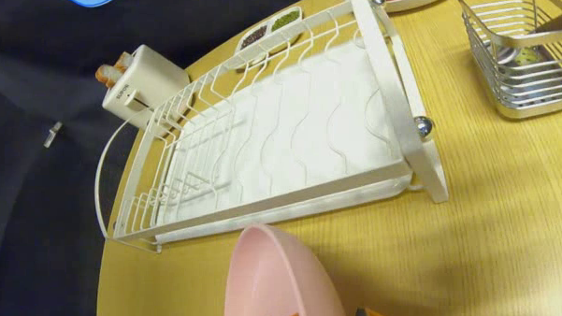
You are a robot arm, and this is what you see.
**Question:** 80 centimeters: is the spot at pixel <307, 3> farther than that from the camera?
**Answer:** No

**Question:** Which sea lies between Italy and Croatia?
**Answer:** The Adriatic Sea

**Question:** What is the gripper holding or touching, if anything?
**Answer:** It appears to be holding a smooth, rounded pink object.

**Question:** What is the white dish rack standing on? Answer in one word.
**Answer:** Table

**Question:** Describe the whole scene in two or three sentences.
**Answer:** A white wire dish rack stands on a light wood-coloured table, with a white toaster beyond one end of it and a silver metal basket off to the other side. Behind the rack is a small white dish with dark and green contents. A smooth pink object is close to the camera, and the area beyond the table is dark.

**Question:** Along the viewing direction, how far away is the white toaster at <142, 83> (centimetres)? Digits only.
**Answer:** 52.5

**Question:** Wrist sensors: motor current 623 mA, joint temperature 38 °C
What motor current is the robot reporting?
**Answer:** The motor current is 623 mA.

